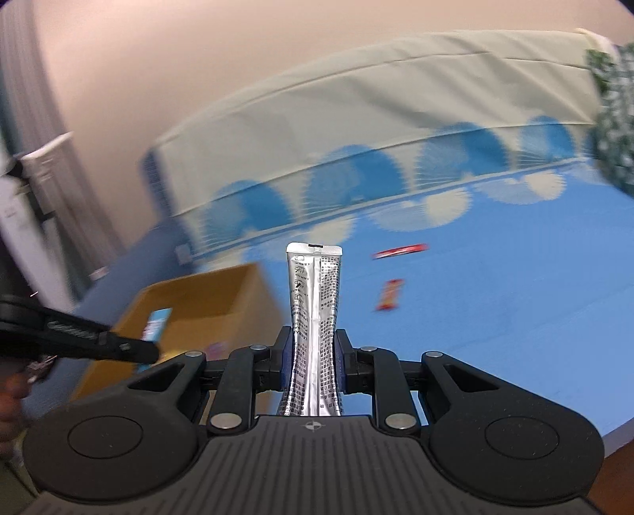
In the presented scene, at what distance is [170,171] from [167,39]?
46.5cm

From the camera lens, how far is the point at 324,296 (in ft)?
0.501

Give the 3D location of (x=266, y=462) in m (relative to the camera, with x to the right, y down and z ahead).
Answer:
(-0.009, 0.036, 0.045)

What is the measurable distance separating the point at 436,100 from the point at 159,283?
0.747 m

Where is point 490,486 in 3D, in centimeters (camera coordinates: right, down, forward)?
(3.0, 3.8, 3.3)

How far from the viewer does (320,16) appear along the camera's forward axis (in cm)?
61.0

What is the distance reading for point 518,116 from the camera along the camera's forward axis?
56.7cm

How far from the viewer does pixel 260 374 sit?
0.300 feet

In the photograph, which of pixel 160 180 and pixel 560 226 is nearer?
pixel 560 226

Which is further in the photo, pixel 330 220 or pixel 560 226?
pixel 330 220

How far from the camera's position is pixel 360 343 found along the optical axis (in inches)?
16.84

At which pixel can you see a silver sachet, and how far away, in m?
(314, 293), 0.154 m

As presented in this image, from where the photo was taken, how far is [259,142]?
2.267ft

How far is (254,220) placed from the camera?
767 millimetres

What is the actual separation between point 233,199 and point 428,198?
1.635 ft

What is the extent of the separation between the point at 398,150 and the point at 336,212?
0.220 metres

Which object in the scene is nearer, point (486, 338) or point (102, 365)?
point (486, 338)

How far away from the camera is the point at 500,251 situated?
1.529 feet
